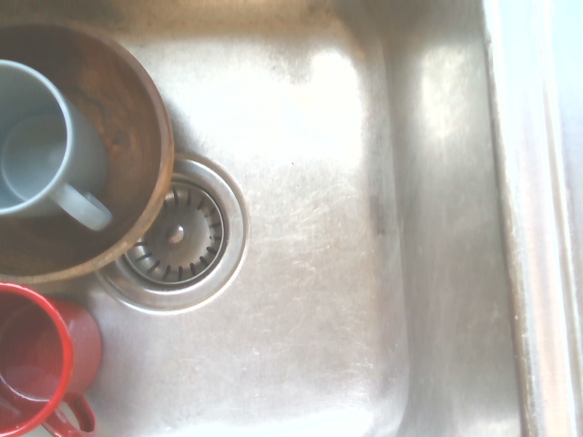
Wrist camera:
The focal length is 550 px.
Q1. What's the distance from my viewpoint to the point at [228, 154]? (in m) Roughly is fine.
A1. Approximately 0.38 metres

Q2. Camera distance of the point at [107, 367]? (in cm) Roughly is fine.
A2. Approximately 37 centimetres

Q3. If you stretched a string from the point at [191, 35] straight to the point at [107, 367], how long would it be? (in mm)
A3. Approximately 232 millimetres

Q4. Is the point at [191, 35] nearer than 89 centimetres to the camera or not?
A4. Yep

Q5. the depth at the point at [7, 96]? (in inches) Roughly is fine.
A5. Approximately 13 inches

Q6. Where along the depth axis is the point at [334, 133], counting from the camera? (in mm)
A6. Approximately 380 millimetres

